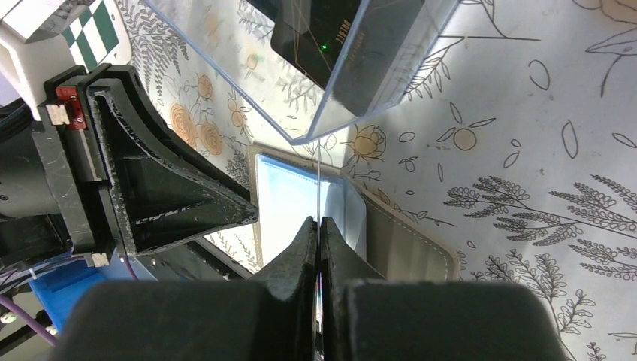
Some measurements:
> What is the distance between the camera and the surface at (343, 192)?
173 mm
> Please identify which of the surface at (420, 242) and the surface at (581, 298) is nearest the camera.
the surface at (581, 298)
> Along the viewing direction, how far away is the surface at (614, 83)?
99 mm
